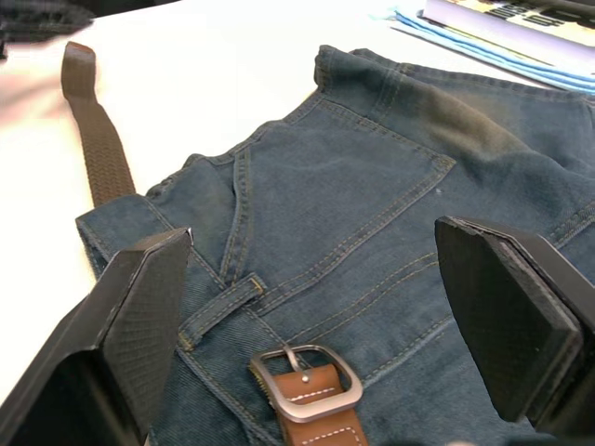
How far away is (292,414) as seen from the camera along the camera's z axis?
0.453ft

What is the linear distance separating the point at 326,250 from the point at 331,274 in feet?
0.064

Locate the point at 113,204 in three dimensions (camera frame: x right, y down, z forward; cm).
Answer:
(-11.5, -0.9, 22.9)

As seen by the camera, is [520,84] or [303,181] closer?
[303,181]

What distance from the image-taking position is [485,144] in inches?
11.61

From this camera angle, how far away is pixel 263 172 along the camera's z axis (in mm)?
281

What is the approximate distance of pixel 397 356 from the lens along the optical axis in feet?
0.593

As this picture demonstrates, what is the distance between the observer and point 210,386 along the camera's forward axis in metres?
0.168

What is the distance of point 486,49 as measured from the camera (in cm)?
44.0

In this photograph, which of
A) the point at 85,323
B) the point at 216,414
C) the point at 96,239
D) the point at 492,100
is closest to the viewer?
the point at 85,323

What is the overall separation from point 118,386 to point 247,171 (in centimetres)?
23.0

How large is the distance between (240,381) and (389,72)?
28.7 cm

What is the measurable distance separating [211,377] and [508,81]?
1.355 ft

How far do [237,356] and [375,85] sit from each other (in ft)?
0.882

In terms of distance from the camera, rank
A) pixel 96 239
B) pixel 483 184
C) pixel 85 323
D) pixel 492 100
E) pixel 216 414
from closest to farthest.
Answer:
pixel 85 323
pixel 216 414
pixel 96 239
pixel 483 184
pixel 492 100

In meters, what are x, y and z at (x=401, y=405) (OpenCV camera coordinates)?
(0.050, 0.087, 0.167)

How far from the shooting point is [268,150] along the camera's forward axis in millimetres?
302

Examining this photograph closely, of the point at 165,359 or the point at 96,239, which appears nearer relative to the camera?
the point at 165,359

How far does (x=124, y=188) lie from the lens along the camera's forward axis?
272mm

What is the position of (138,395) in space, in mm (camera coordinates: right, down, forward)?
(-29, 32, 66)

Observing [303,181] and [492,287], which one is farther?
[303,181]

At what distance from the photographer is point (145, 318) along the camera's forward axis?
7.0 cm
